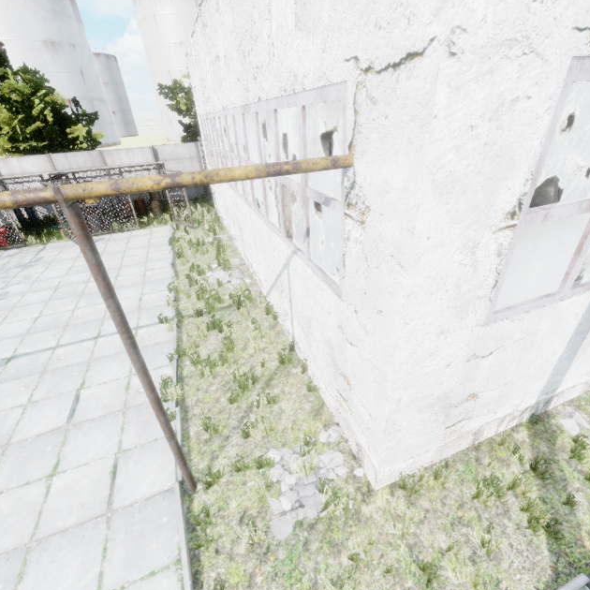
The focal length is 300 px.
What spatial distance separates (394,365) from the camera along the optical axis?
3225 mm

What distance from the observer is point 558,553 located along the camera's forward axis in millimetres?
3790

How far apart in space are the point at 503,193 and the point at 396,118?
116cm

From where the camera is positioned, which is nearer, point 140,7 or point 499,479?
point 499,479

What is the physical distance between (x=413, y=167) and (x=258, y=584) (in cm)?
497

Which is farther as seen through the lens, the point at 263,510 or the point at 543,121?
the point at 263,510

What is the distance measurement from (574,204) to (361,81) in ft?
8.27

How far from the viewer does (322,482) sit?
4336mm

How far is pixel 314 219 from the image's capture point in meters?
5.78

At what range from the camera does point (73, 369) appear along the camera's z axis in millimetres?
7228

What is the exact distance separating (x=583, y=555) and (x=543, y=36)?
5.67 m

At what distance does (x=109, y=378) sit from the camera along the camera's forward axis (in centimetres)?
689

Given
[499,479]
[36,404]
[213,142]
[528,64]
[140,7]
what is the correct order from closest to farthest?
[528,64]
[499,479]
[36,404]
[213,142]
[140,7]

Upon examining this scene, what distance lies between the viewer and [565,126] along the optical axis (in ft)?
42.1

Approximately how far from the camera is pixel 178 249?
1251cm

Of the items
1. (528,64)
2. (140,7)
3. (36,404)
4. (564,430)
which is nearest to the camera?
(528,64)

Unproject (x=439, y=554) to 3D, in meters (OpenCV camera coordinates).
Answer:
(1.86, 3.34, 3.85)

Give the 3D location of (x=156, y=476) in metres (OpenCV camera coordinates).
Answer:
(-2.24, 2.94, 4.87)

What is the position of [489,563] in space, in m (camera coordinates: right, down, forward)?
(2.44, 3.36, 3.75)

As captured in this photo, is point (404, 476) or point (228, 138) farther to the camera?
point (228, 138)

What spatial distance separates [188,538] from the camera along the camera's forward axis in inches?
164

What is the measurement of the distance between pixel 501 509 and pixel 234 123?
999 centimetres

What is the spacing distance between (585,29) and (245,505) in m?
6.23
